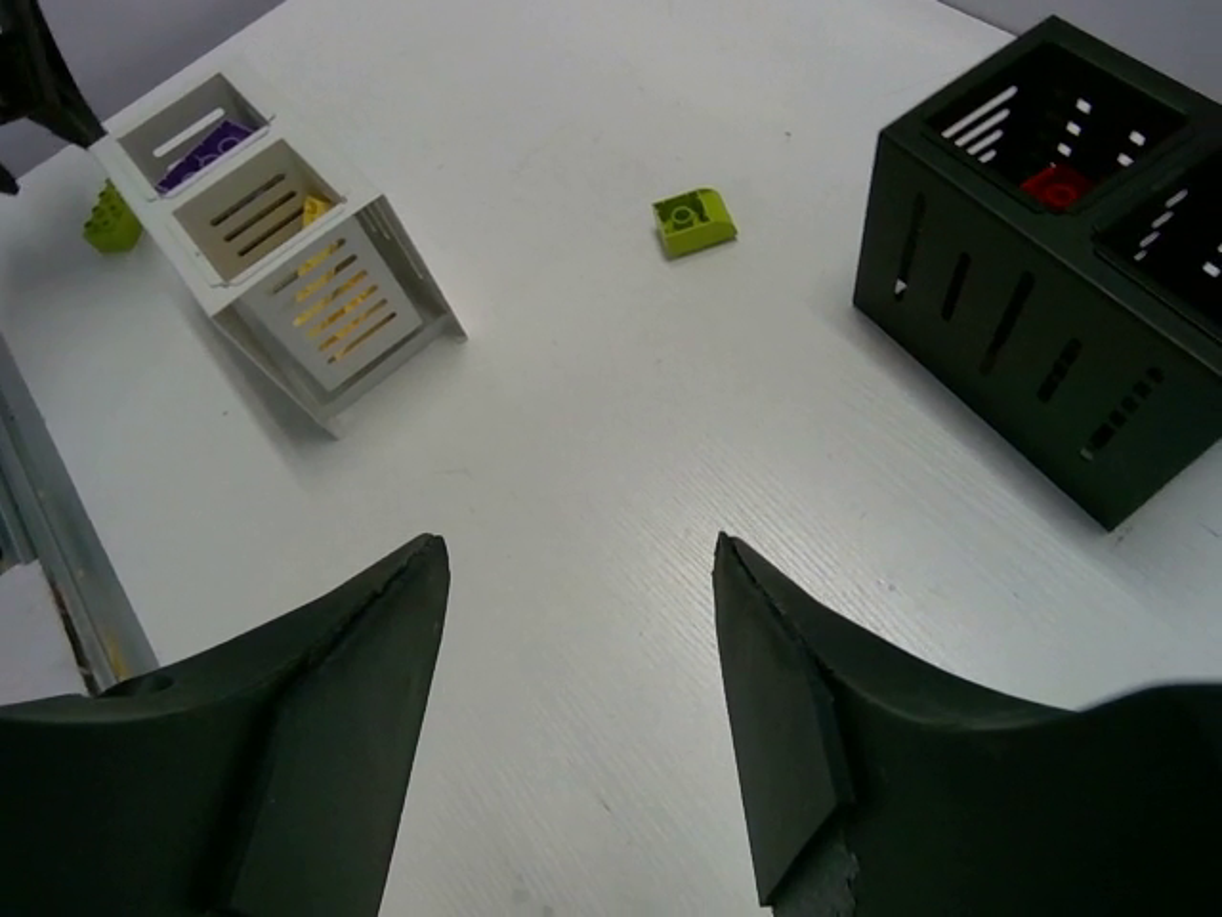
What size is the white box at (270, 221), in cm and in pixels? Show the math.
Physical size ≈ 21.0 cm
Opposite edges: (177, 91), (382, 376)
Size in pixels = √((382 − 177)² + (376 − 91)²) = 351 px
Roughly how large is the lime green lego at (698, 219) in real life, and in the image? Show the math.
Physical size ≈ 4.5 cm
Opposite edges: (658, 233), (725, 211)
Size in pixels = √((725 − 658)² + (233 − 211)²) = 71 px
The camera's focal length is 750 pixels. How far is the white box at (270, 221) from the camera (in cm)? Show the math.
Depth = focal length × physical size / size in pixels = 750 × 21.0 / 351 = 44.9 cm
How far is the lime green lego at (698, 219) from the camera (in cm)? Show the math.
Depth = focal length × physical size / size in pixels = 750 × 4.5 / 71 = 47.5 cm
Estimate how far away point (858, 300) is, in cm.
44.6
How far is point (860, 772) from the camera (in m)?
0.065
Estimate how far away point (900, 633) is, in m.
0.368
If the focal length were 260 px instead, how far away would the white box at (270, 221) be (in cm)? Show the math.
Depth = focal length × physical size / size in pixels = 260 × 21.0 / 351 = 15.6 cm
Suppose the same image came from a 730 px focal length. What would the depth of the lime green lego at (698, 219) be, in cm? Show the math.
Depth = focal length × physical size / size in pixels = 730 × 4.5 / 71 = 46.3 cm
